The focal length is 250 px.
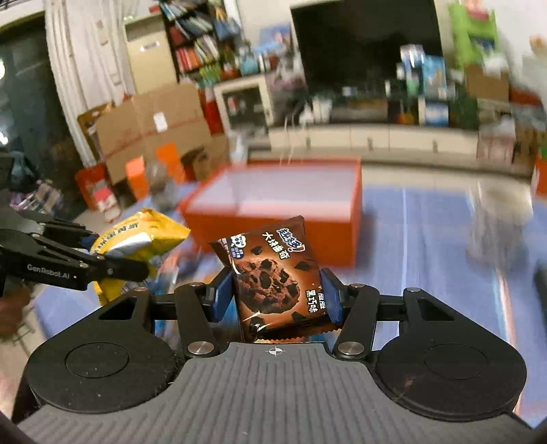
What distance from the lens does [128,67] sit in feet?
6.067

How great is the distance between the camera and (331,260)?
1.127 ft

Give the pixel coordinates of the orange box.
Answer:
(291, 212)

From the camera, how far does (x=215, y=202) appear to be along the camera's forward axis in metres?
0.412

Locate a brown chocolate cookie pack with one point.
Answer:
(277, 277)

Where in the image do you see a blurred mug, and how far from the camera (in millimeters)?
(495,225), 236 millimeters

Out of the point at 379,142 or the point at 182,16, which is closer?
the point at 379,142

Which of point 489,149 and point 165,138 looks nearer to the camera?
point 489,149

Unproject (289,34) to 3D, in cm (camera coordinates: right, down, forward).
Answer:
(8.5, -149.4, 174.4)

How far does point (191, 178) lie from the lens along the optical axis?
1.733 meters

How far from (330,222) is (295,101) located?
1.513m

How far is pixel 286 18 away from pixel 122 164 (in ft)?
5.714

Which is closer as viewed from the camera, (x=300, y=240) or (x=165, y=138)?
(x=300, y=240)

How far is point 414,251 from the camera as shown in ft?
1.143

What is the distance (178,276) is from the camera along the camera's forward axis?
1.158ft

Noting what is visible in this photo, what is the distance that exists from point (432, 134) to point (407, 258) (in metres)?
1.213

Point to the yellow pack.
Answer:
[136, 239]

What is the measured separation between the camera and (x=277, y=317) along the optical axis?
11.3 cm

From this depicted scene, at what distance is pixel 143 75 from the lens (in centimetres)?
196.2

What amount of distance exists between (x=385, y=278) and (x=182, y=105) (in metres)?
1.769

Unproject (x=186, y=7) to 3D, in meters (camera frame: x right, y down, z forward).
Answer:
(-0.834, -1.852, 1.610)
